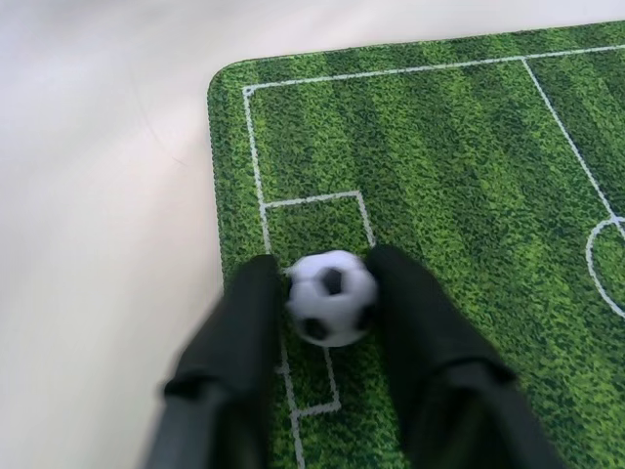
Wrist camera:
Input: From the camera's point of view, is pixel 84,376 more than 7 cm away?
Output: yes
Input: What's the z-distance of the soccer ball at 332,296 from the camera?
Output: Somewhere near 8.4 cm.
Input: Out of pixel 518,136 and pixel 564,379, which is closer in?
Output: Pixel 564,379 is closer to the camera.
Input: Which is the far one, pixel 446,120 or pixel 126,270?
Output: Pixel 446,120 is further.
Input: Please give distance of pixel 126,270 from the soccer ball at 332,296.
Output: I get 6.2 cm.
